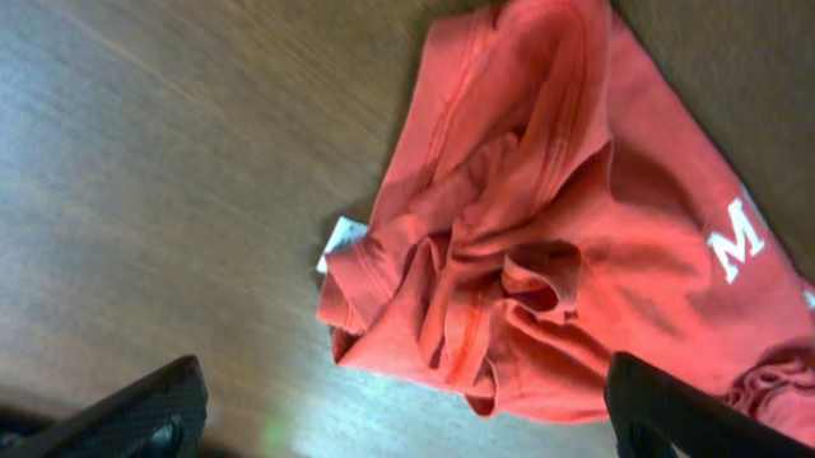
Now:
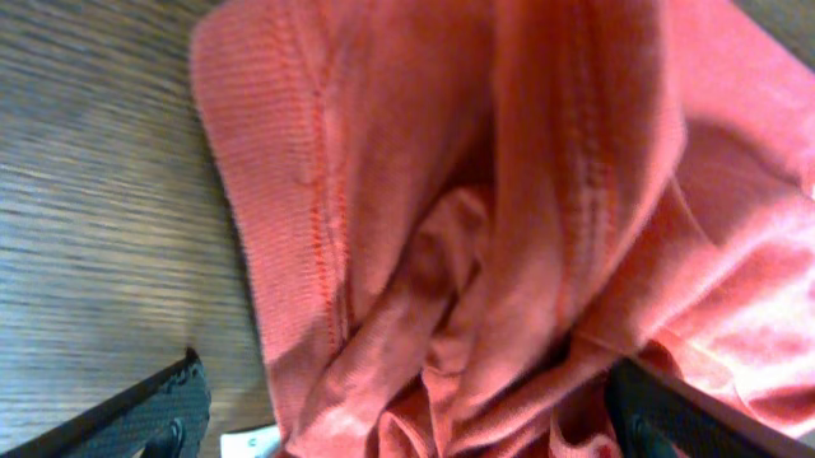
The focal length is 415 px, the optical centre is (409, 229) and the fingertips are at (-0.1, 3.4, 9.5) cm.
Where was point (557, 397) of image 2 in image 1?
[515, 243]
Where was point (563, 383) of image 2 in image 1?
[520, 237]
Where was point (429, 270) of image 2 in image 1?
[478, 169]
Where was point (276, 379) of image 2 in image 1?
[383, 195]
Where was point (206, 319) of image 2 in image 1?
[368, 150]
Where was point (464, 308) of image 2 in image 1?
[487, 192]
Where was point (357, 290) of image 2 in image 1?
[440, 165]
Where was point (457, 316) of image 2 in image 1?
[482, 196]
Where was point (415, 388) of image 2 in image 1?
[445, 234]
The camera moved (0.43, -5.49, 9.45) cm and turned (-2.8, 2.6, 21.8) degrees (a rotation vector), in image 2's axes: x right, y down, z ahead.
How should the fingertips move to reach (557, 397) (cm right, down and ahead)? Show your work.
Match in image 1: (515, 243)
Lens distortion: small
With the camera's turn undone = (515, 243) rotated by (2.8, -2.6, -21.8) degrees = (490, 187)
Disparity in y = 187 - 397 = -210 px
Pixels from centre = 187 - 229 = -42 px
Depth = (focal length * move down - pixels from centre * move ahead) / disparity = (415 * (-5.49) - (-42) * 9.45) / (-210) = (-2278.35 - (-396.9)) / (-210) = -1881.45 / (-210) = 9.0 cm
Right of the camera = (x - centre x) * depth / focal length = (557 - 409) * 9.0 / 415 = 3.2 cm
Down from the camera = (y - centre y) * depth / focal length = (397 - 229) * 9.0 / 415 = 3.6 cm
From the fingertips = (right, down, depth) - fingertips = (3.2, 3.6, 9.0) - (-0.1, 3.4, 9.5) = (3.3, 0.2, -0.5) cm
Would the fingertips close on that exact spot? maybe
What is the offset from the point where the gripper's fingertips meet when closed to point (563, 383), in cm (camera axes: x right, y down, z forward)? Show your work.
Match in image 1: (520, 237)
Lens distortion: small
With the camera's turn undone = (520, 237) rotated by (2.8, -2.6, -21.8) degrees = (492, 179)
Disparity in y = 179 - 383 = -204 px
Pixels from centre = 179 - 229 = -50 px
Depth = (focal length * move down - pixels from centre * move ahead) / disparity = (415 * (-5.49) - (-50) * 9.45) / (-204) = (-2278.35 - (-472.5)) / (-204) = -1805.85 / (-204) = 8.9 cm
Right of the camera = (x - centre x) * depth / focal length = (563 - 409) * 8.9 / 415 = 3.3 cm
Down from the camera = (y - centre y) * depth / focal length = (383 - 229) * 8.9 / 415 = 3.3 cm
From the fingertips = (right, down, depth) - fingertips = (3.3, 3.3, 8.9) - (-0.1, 3.4, 9.5) = (3.4, -0.1, -0.6) cm
Would the fingertips close on that exact spot? maybe
